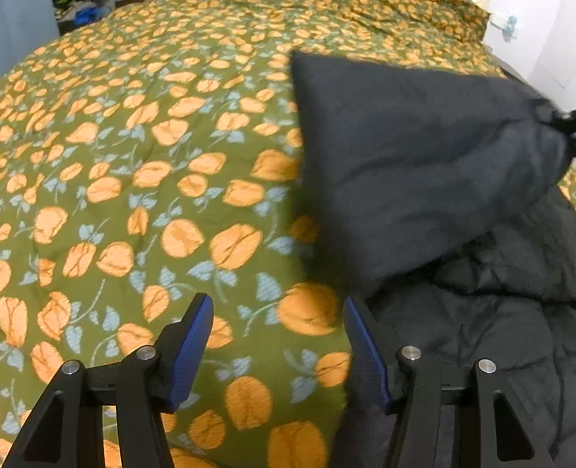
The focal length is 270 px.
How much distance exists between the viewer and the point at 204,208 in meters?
0.23

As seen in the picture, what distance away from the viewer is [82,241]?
0.20 m

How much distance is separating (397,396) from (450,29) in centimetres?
149.6

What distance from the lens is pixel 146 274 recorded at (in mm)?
196

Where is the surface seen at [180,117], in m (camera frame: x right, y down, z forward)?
(-0.134, -0.147, 0.301)

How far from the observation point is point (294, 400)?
16.8 cm

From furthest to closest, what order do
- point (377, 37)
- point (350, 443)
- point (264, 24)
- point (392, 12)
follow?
point (392, 12) → point (377, 37) → point (264, 24) → point (350, 443)

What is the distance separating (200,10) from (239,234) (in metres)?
0.87

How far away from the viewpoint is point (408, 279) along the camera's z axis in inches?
8.77

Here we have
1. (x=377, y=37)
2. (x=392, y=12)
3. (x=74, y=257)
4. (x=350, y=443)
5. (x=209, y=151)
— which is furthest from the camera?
(x=392, y=12)

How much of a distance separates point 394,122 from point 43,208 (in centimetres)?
34.3

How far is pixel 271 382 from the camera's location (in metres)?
0.17

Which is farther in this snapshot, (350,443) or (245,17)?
(245,17)

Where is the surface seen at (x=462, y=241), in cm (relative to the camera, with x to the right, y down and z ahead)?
(12.5, 0.6, 16.8)

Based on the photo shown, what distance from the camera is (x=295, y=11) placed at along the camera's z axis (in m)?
0.67

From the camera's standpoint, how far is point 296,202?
250 millimetres

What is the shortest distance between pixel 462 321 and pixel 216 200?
0.26 metres

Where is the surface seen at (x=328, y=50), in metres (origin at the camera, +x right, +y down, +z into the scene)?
(0.092, -0.395, 0.491)

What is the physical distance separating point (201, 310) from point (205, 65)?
44.0 centimetres

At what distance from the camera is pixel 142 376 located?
62mm

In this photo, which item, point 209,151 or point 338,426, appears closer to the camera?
point 338,426

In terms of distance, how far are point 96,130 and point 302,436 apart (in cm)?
40.2

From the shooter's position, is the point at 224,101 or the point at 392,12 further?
the point at 392,12
